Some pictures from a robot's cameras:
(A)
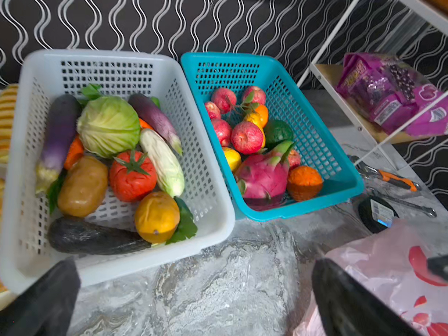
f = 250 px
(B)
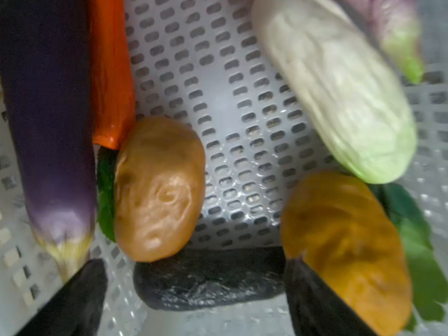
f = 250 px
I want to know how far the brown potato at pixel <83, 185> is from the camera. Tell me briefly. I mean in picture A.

346 millimeters.

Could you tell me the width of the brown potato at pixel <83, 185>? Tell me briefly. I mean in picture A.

Approximately 58 millimeters.

